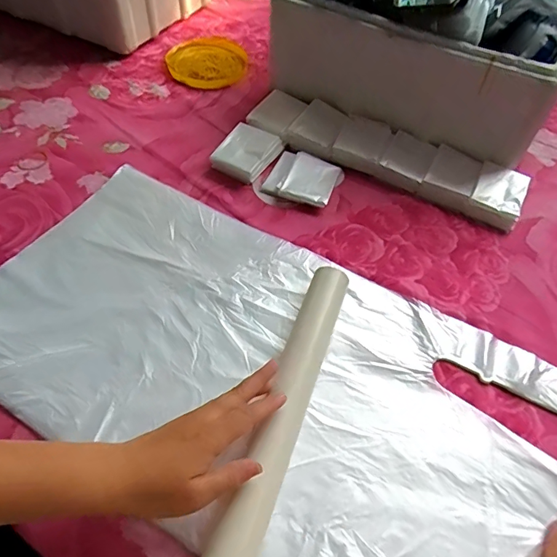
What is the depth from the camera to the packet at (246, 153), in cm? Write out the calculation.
Edges: (265, 131), (227, 174)
Real size across the line of sight: about 7.9 cm
Size in pixels = sqrt((265 - 227)^2 + (174 - 131)^2) = 57 px
Focal length: about 460 px
Depth = focal length * real size / size in pixels = 460 * 7.9 / 57 = 63.8 cm
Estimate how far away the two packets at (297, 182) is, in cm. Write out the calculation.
Edges: (272, 168), (331, 193)
Real size across the line of sight: about 8.6 cm
Size in pixels = sqrt((331 - 272)^2 + (193 - 168)^2) = 64 px
Depth = focal length * real size / size in pixels = 460 * 8.6 / 64 = 61.8 cm
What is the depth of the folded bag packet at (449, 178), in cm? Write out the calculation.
Edges: (463, 154), (439, 204)
Real size across the line of sight: about 7.6 cm
Size in pixels = sqrt((463 - 439)^2 + (204 - 154)^2) = 55 px
Depth = focal length * real size / size in pixels = 460 * 7.6 / 55 = 63.6 cm
